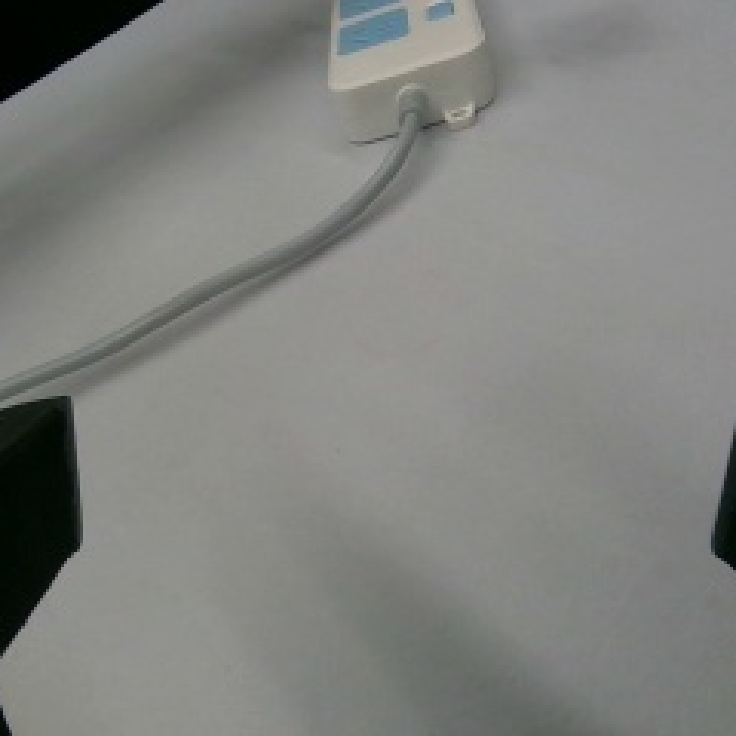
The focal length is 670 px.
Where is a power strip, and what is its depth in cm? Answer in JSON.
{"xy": [406, 41], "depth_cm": 29.2}
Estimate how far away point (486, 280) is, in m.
0.223
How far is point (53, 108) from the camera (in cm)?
48.7
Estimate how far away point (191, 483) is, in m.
0.211
